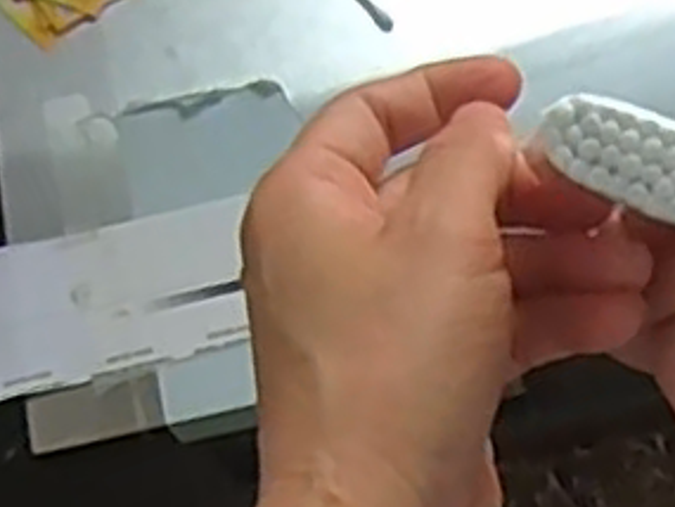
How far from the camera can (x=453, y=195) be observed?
29.2cm

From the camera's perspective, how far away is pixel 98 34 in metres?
0.588

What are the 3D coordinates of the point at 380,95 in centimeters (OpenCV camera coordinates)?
(1.1, -3.9, 33.3)

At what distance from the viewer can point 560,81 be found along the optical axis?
22.10 inches

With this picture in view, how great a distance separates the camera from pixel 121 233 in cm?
55.4

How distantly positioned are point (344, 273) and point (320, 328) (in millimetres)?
13

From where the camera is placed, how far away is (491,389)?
0.903 ft

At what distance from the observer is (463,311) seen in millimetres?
274

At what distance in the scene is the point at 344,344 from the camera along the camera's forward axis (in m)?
0.274

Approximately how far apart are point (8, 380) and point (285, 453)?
11.26 inches

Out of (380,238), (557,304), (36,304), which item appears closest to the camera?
(380,238)

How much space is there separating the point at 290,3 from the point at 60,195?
4.97 inches

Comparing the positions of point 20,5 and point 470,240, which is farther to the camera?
point 20,5

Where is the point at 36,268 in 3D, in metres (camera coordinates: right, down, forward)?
(-0.119, 0.006, 0.551)

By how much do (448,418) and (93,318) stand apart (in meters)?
0.298

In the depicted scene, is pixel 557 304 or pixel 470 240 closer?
pixel 470 240

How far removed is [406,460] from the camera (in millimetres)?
265

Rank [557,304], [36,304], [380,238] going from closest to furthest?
1. [380,238]
2. [557,304]
3. [36,304]

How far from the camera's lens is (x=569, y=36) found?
0.565 m

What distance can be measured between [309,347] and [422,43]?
0.316 meters

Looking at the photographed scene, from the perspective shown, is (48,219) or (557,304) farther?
(48,219)

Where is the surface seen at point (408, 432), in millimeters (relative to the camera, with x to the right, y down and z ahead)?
(14, 35, 266)

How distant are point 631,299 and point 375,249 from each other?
2.53 inches
